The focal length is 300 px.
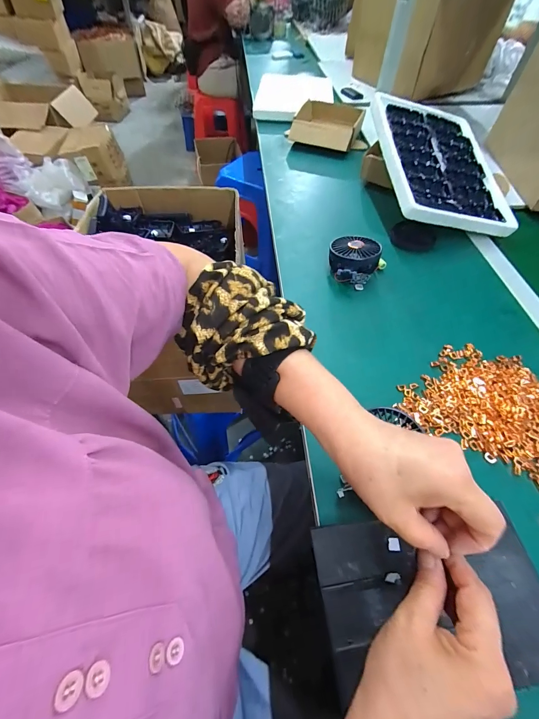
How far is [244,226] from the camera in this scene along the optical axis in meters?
1.264

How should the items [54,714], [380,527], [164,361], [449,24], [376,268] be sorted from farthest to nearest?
1. [449,24]
2. [376,268]
3. [164,361]
4. [380,527]
5. [54,714]

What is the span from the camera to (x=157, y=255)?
0.246m

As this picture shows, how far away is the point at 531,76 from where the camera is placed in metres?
0.663

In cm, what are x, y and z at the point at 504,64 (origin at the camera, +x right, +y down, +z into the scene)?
(77.8, -97.7, 99.8)

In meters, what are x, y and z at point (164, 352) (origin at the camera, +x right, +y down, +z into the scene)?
(-0.150, -0.010, 0.432)

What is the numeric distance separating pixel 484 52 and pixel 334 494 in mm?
1386

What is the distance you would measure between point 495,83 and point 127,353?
1497mm

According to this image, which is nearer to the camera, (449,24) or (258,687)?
(258,687)

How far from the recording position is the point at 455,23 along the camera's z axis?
0.828 meters

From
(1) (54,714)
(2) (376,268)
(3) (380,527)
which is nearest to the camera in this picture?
(1) (54,714)

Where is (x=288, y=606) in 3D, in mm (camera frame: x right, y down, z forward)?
(54, 699, 853)

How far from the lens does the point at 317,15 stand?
1.542 meters

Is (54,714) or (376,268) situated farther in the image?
(376,268)

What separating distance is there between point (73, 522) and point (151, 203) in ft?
2.016

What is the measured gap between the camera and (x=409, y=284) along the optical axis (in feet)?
1.744

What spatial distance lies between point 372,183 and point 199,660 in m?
0.836

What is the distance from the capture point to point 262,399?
10.92 inches

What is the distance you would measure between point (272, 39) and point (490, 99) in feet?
3.981

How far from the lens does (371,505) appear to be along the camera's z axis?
212 millimetres

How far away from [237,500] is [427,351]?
38.1cm

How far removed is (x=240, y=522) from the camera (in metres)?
0.482

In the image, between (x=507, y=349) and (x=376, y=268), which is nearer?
(x=507, y=349)
